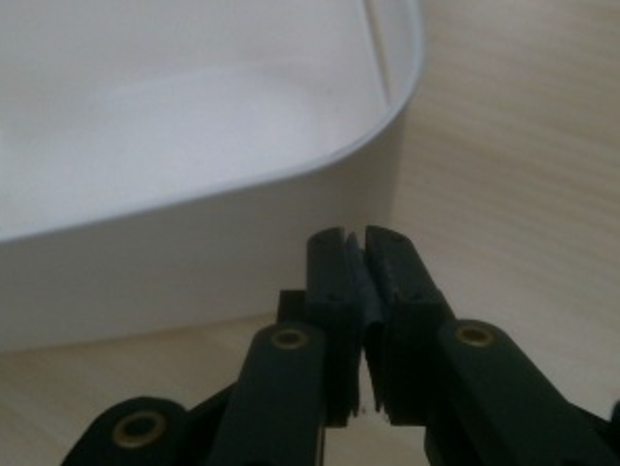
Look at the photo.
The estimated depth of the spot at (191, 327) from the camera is twenty-four centimetres.
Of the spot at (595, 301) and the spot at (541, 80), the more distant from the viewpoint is the spot at (541, 80).
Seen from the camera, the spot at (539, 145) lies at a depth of twenty-five centimetres.
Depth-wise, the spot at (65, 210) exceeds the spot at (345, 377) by twenty centimetres.
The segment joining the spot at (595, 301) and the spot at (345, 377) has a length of twenty centimetres.
